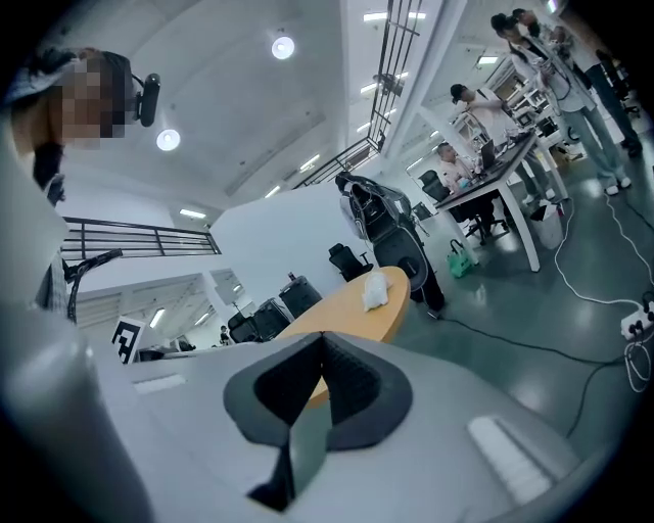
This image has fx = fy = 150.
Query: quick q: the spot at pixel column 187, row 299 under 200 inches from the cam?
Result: yep
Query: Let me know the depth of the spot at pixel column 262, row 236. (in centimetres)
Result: 311.2 centimetres
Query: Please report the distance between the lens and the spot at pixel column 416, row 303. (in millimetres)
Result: 1409 millimetres
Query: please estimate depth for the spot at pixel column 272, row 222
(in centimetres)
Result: 307.3 centimetres
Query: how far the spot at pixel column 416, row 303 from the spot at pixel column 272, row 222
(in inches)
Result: 114.5 inches
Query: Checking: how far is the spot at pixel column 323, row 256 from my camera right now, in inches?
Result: 116.7 inches
